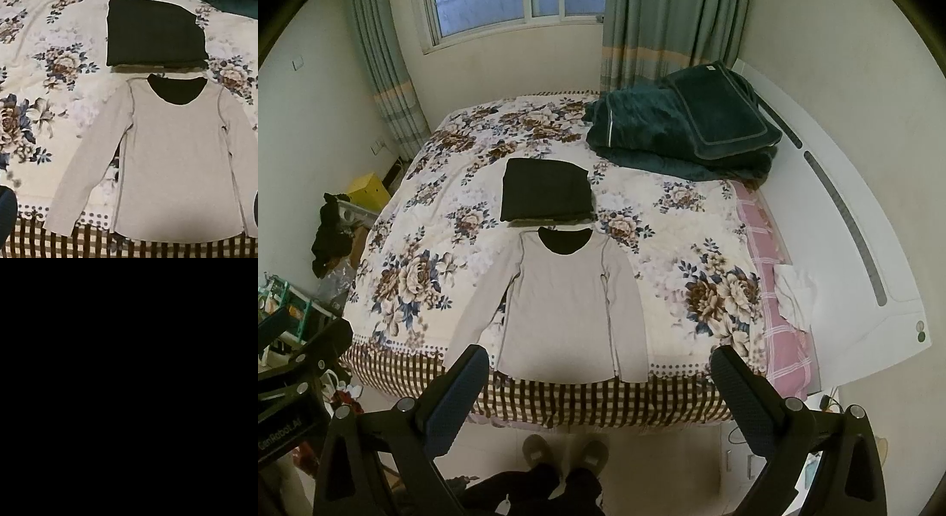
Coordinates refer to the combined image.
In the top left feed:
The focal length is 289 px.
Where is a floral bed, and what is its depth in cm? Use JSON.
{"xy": [1, 76], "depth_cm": 86.4}
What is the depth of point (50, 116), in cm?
78.0
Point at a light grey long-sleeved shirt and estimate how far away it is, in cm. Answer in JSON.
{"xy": [174, 155], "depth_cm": 71.2}
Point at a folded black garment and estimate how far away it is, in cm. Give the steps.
Position in the image: (153, 31)
Edge pixels: (107, 34), (204, 35)
Size in the image = √((204 - 107)² + (35 - 34)²) = 97 px
Physical size ≈ 27.6 cm
Depth = focal length · physical size / size in the image = 289 · 27.6 / 97 = 82.2 cm
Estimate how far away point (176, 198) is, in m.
0.651
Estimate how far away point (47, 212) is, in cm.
64.5
